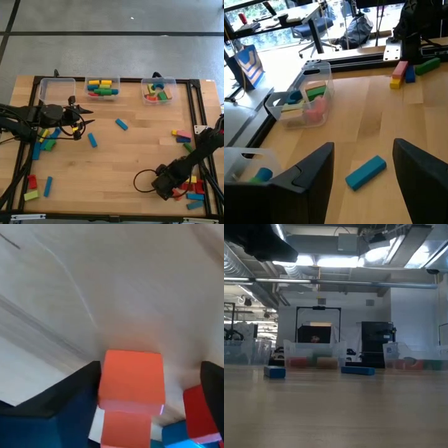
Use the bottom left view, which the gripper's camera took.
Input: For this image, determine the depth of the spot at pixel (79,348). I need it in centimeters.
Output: about 10.8 centimeters
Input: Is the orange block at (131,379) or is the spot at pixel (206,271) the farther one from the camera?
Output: the orange block at (131,379)
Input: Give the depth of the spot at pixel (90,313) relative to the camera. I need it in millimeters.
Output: about 92 millimeters
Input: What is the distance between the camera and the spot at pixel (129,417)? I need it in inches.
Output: about 4.6 inches
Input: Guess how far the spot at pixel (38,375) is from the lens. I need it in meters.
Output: about 0.130 meters
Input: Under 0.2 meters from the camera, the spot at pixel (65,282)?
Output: yes
